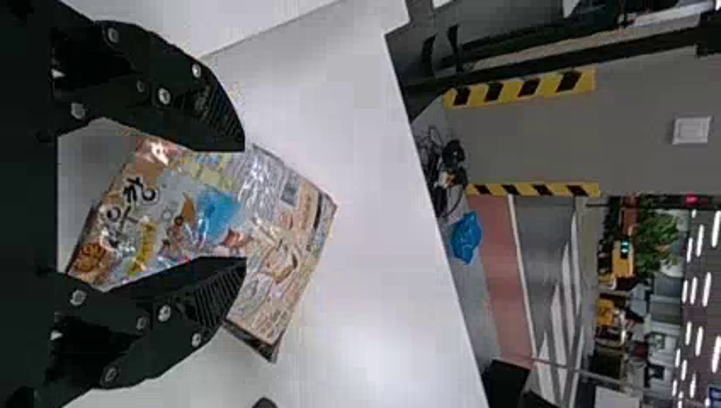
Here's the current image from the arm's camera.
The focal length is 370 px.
**Question:** I wonder if the surface at x=655, y=218 is further away from the camera than the surface at x=187, y=376.
**Answer:** Yes

**Question:** how far apart the surface at x=118, y=233 and the surface at x=187, y=376
**Answer:** 0.14 m

**Question:** How much distance separates the camera from the surface at x=514, y=119?
**Answer:** 2.11 m

**Question:** what is distance of the surface at x=454, y=41 to the camera
**Answer:** 2.37 m

**Question:** For my depth test, please say which of the surface at x=692, y=148 and the surface at x=118, y=233 is the farther object.
**Answer:** The surface at x=692, y=148

**Question:** What distance is there between the surface at x=618, y=284 and the surface at x=514, y=119?
**Answer:** 9.74 m

